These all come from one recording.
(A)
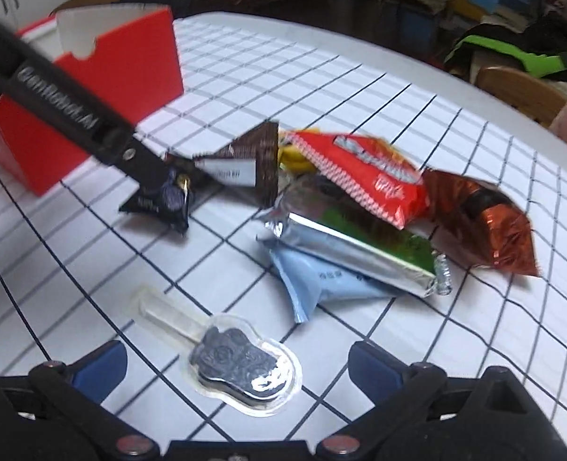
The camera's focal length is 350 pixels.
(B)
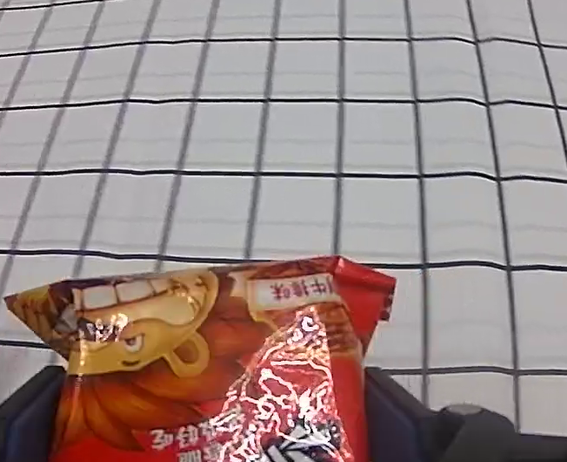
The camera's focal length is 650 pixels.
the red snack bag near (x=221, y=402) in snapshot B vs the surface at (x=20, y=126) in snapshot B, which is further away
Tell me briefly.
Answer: The surface at (x=20, y=126) in snapshot B sits farther back.
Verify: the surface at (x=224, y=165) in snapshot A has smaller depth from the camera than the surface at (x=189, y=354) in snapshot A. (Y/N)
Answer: N.
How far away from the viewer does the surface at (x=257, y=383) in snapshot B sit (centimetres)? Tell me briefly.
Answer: 11.9 cm, roughly.
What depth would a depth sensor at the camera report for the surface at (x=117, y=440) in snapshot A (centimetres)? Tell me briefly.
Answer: The camera is 4.9 cm from the surface at (x=117, y=440) in snapshot A.
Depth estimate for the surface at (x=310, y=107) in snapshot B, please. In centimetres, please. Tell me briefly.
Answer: It's 32.0 cm away.
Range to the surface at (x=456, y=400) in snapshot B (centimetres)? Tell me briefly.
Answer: The depth is 23.6 cm.
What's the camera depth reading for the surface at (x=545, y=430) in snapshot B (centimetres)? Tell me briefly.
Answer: The surface at (x=545, y=430) in snapshot B sits about 22.7 cm away.
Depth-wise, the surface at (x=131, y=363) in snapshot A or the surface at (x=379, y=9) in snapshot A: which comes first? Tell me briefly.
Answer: Should be the surface at (x=131, y=363) in snapshot A.
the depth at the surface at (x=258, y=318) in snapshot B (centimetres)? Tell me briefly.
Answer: The depth is 12.7 cm.
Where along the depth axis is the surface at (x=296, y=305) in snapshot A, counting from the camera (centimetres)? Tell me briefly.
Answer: Around 18.7 cm.
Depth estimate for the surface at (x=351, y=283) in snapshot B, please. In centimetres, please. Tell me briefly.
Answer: Roughly 14.0 cm.
